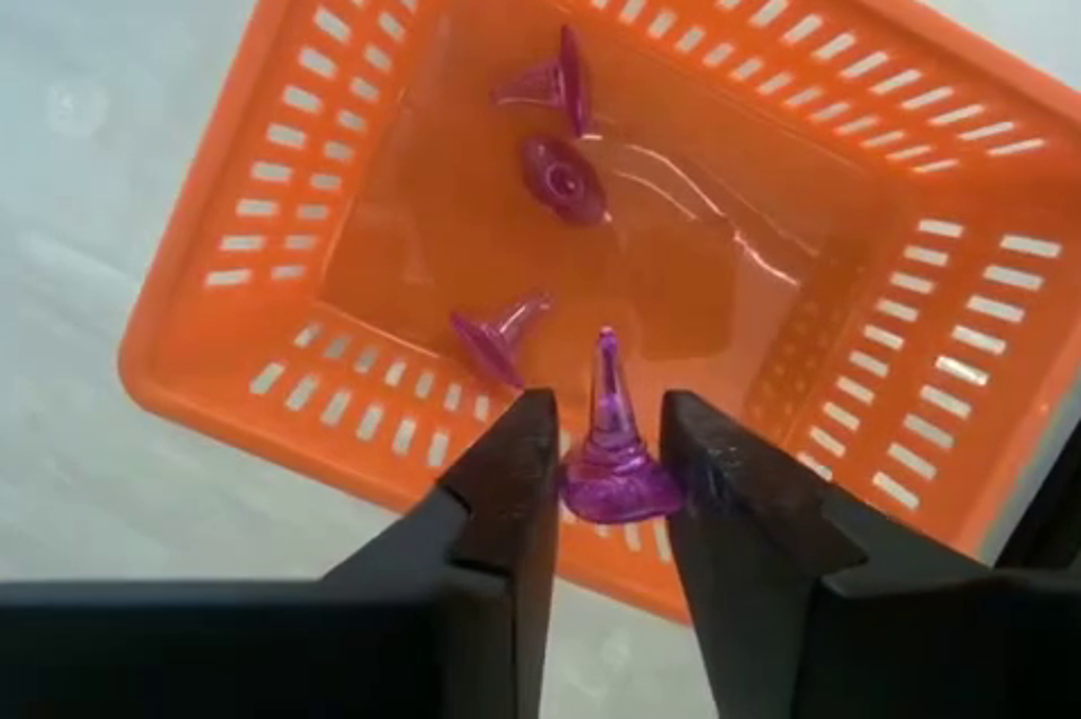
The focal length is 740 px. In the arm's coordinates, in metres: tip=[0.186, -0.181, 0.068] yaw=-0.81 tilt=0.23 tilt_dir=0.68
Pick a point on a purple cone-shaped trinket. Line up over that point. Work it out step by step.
Purple cone-shaped trinket: pixel (616, 469)
Where the gripper would land: (627, 431)
Gap right in the picture ~ -0.002 m
Gap up in the picture ~ -0.001 m
Picture right, in the arm's axes = (cos(yaw), sin(yaw)) = (cos(-0.81), sin(-0.81)) = (0.689, -0.724)
Picture up, in the arm's axes = (-sin(yaw), cos(yaw)) = (0.724, 0.689)
Move = gap right * picture right + gap up * picture up = -0.002 * (0.689, -0.724) + (-0.001) * (0.724, 0.689) = (-0.002, 0.001) m
Goal = tip + move = (0.186, -0.181) + (-0.002, 0.001) = (0.184, -0.180) m
Distance to move = sqrt((-0.002)**2 + 0.001**2) = 0.002 m
Already lined up (within 0.02 m)? 0.002 < 0.02, so yes
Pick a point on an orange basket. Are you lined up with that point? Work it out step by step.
Orange basket: pixel (245, 245)
Where the gripper would land: (627, 431)
Gap right in the picture ~ -0.066 m
Gap up in the picture ~ 0.027 m
Picture right, in the arm's axes = (cos(yaw), sin(yaw)) = (cos(-0.81), sin(-0.81)) = (0.689, -0.724)
Picture up, in the arm's axes = (-sin(yaw), cos(yaw)) = (0.724, 0.689)
Move = gap right * picture right + gap up * picture up = -0.066 * (0.689, -0.724) + 0.027 * (0.724, 0.689) = (-0.026, 0.066) m
Goal = tip + move = (0.186, -0.181) + (-0.026, 0.066) = (0.160, -0.115) m
Distance to move = sqrt((-0.026)**2 + 0.066**2) = 0.071 m
Lined up (within 0.02 m)? 0.071 >= 0.02, so no
